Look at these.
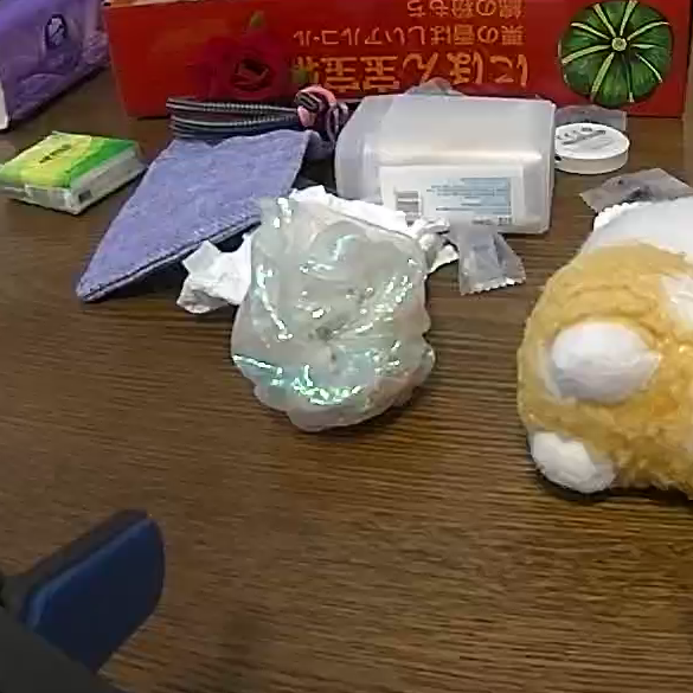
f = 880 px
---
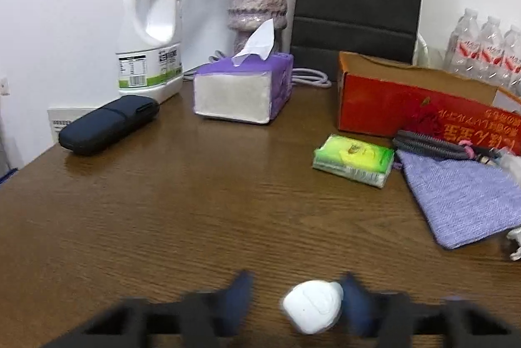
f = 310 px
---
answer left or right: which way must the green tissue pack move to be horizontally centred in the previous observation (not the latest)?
right
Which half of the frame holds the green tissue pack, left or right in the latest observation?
right
